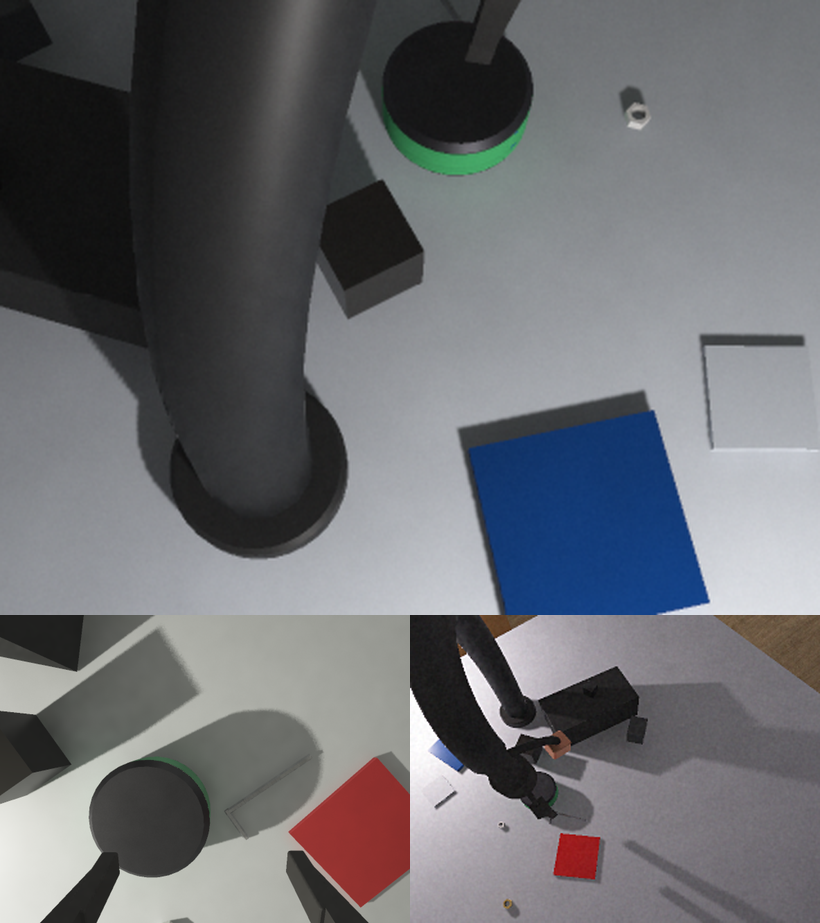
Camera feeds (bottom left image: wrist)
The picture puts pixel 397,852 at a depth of 0.210 m.
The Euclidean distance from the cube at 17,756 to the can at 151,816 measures 0.091 m.
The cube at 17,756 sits 0.167 m from the camera.
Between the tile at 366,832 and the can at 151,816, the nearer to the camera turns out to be the can.
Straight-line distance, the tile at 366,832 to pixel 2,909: 0.313 m.
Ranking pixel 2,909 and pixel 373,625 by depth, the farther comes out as pixel 2,909.
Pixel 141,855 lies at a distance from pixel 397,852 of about 0.198 m.
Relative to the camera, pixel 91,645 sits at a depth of 0.202 m.
